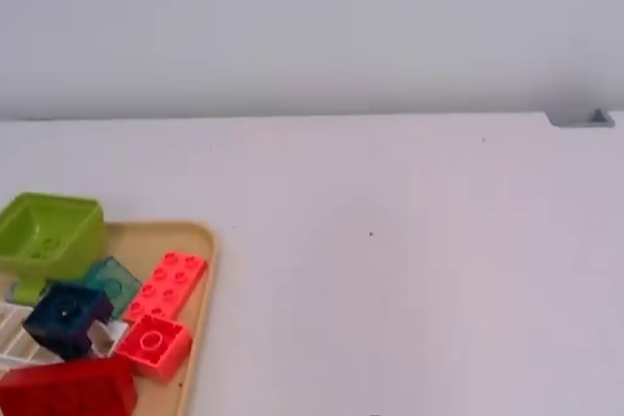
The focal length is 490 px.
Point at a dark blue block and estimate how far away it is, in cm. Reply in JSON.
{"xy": [67, 317], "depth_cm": 26.8}
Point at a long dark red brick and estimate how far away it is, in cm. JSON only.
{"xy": [67, 390], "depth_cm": 26.1}
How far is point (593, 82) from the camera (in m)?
0.515
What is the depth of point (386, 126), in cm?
49.2
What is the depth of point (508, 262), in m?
0.369
